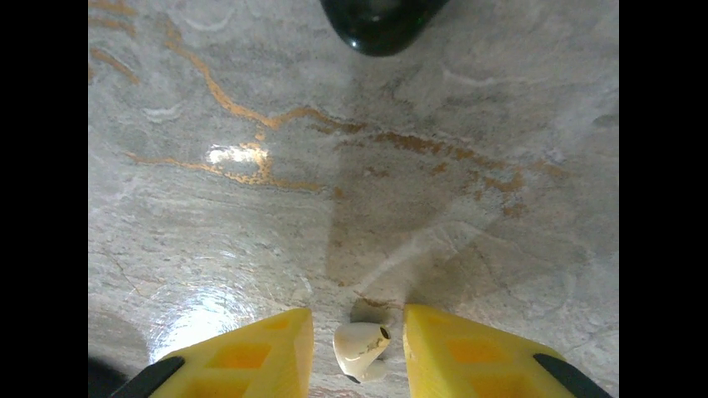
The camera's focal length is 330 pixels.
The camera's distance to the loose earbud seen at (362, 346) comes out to 9.0 cm.
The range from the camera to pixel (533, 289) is 8.3 cm.
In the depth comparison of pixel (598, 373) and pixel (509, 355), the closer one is pixel (509, 355).
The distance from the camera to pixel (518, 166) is 6.3 cm.
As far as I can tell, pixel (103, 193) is 7.9 cm from the camera.
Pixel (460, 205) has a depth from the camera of 7.0 cm.
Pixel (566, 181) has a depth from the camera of 6.4 cm.
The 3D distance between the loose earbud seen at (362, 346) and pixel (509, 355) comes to 4.0 cm.
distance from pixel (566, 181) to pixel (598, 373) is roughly 8.0 cm
